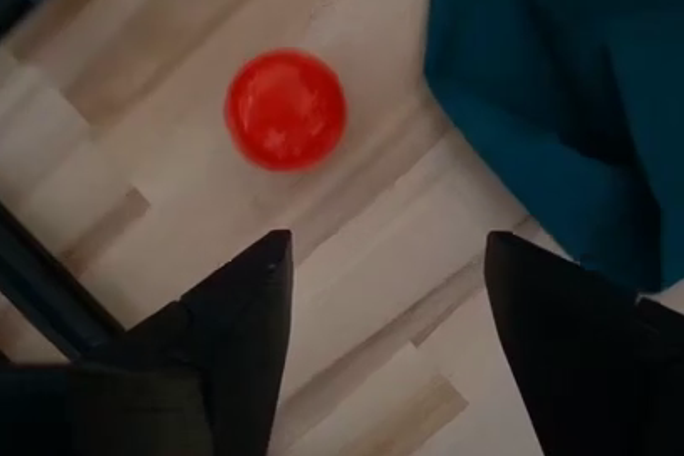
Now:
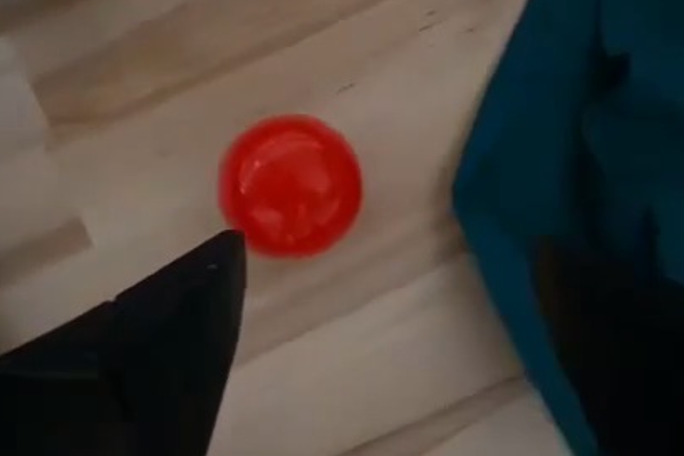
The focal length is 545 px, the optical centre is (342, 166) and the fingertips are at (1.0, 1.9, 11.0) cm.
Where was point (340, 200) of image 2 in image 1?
[327, 110]
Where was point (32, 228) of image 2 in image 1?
[103, 206]
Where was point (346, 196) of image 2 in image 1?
[331, 105]
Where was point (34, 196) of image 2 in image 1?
[95, 181]
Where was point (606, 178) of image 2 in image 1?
[557, 23]
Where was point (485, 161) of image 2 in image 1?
[448, 40]
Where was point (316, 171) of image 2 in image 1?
[299, 91]
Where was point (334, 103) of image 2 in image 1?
[305, 30]
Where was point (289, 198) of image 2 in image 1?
[284, 120]
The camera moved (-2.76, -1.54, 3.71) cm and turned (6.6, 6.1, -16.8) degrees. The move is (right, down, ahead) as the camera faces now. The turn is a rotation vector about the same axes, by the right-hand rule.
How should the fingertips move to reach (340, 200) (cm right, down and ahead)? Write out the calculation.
Same point in image 1: (327, 110)
Lens distortion: small
With the camera's turn undone = (327, 110) rotated by (-6.6, -6.1, 16.8) degrees = (277, 162)
Parallax in x = 277 − 340 = -63 px
Pixels from centre = 277 − 342 = -65 px
Depth = (focal length × move right − pixels from centre × move ahead) ÷ parallax = (545 × (-2.76) − (-65) × 3.71) ÷ (-63) = (-1504.2 − (-241.15)) ÷ (-63) = -1263.05 ÷ (-63) = 20.0 cm
Right of the camera = (x − centre x) × depth ÷ focal length = (340 − 342) × 20.0 ÷ 545 = -0.1 cm
Down from the camera = (y − centre y) × depth ÷ focal length = (200 − 166) × 20.0 ÷ 545 = 1.2 cm
From the fingertips = (right, down, depth) − fingertips = (-0.1, 1.2, 20.0) − (1.0, 1.9, 11.0) = (-1.1, -0.7, 9.0) cm
If I closed now, would that point be between the fingertips? no
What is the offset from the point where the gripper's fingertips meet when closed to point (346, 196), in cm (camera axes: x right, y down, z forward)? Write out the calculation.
Same point in image 1: (331, 105)
Lens distortion: small
With the camera's turn undone = (331, 105) rotated by (-6.6, -6.1, 16.8) degrees = (283, 158)
Parallax in x = 283 − 346 = -63 px
Pixels from centre = 283 − 342 = -59 px
Depth = (focal length × move right − pixels from centre × move ahead) ÷ parallax = (545 × (-2.76) − (-59) × 3.71) ÷ (-63) = (-1504.2 − (-218.89)) ÷ (-63) = -1285.31 ÷ (-63) = 20.4 cm
Right of the camera = (x − centre x) × depth ÷ focal length = (346 − 342) × 20.4 ÷ 545 = 0.1 cm
Down from the camera = (y − centre y) × depth ÷ focal length = (196 − 166) × 20.4 ÷ 545 = 1.1 cm
From the fingertips = (right, down, depth) − fingertips = (0.1, 1.1, 20.4) − (1.0, 1.9, 11.0) = (-0.9, -0.8, 9.4) cm
If I closed now, would that point be between the fingertips? no
